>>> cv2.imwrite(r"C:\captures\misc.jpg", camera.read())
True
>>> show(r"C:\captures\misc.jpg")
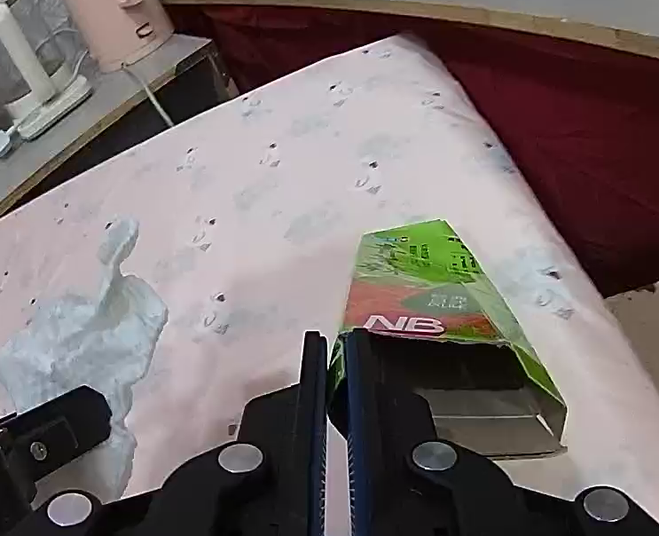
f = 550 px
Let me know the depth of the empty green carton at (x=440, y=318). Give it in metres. Somewhere near 0.152 meters.
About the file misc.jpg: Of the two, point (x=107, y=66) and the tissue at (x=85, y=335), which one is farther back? point (x=107, y=66)
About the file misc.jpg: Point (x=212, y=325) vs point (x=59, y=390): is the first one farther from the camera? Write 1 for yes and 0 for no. 1
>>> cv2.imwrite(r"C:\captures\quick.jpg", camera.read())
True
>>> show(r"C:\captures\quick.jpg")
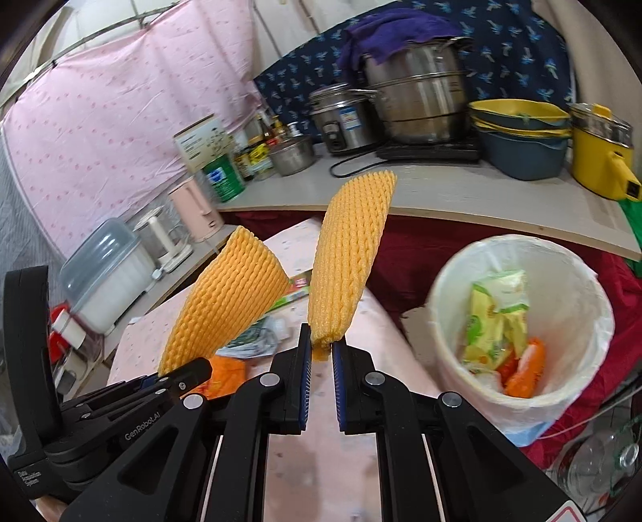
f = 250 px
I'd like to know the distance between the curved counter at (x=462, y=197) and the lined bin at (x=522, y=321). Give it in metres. That's roughly 0.235 meters.
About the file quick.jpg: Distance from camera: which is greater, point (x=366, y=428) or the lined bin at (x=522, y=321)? The lined bin at (x=522, y=321) is deeper.
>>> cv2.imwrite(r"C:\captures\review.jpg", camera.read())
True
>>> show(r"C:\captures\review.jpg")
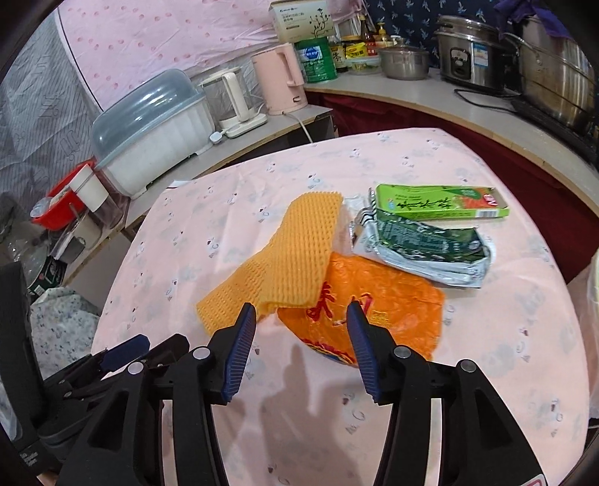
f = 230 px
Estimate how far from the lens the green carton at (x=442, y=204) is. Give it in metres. Looks like 0.211 meters.
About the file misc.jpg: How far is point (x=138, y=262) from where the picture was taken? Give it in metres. Around 0.381 meters.
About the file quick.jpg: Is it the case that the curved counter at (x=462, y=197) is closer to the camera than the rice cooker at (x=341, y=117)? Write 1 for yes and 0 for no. 1
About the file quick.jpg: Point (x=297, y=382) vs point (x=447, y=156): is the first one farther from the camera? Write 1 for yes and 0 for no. 0
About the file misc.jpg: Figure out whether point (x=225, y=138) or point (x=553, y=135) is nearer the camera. Pretty sure it's point (x=225, y=138).
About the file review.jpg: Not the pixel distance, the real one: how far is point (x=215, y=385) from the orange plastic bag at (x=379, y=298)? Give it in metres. I'd say 0.136 meters.
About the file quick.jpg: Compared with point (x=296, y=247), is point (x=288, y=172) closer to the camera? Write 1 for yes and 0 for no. 0
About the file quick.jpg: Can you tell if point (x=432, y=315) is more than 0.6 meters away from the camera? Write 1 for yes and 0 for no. 0
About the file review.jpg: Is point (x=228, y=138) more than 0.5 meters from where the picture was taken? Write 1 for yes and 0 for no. 1
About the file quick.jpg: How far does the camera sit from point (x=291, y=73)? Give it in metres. It's roughly 0.894 meters from the lens.
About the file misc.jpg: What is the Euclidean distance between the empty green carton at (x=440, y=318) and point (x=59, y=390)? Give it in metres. Around 0.122 meters.
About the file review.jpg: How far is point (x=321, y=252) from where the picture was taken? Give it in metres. Approximately 0.182 meters.
